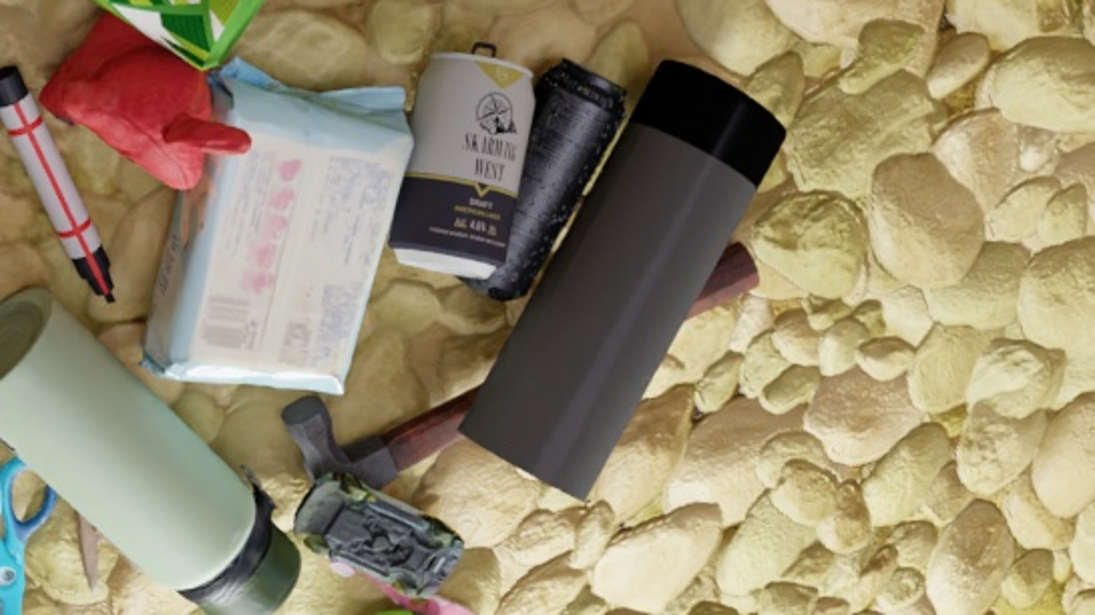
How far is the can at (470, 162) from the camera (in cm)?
100.1
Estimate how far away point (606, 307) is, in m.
1.00
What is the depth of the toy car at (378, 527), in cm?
107.0
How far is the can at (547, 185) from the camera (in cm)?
104.1
